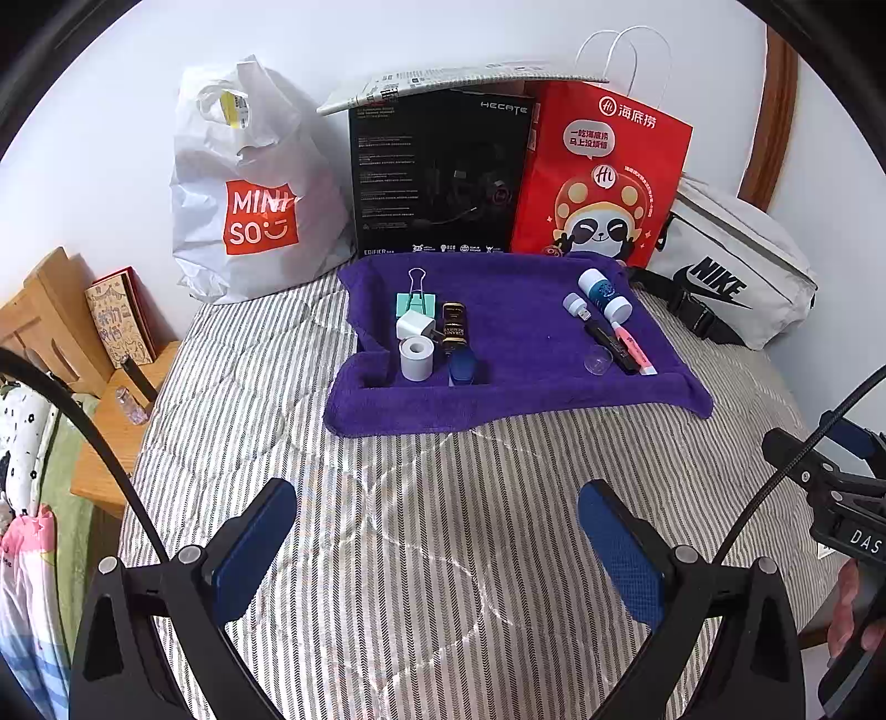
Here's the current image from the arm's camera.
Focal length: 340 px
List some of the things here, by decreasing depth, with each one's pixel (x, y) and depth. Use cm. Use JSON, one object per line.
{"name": "teal binder clip", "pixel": [416, 299], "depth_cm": 35.3}
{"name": "black headset box", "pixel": [439, 170], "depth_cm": 34.5}
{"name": "purple towel", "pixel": [530, 352], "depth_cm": 33.6}
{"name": "red paper bag", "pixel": [604, 166], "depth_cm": 32.8}
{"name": "pink tube", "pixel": [647, 368], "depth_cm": 31.6}
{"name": "white tape roll", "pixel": [416, 353], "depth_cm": 28.9}
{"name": "white Nike bag", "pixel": [258, 211], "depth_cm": 28.2}

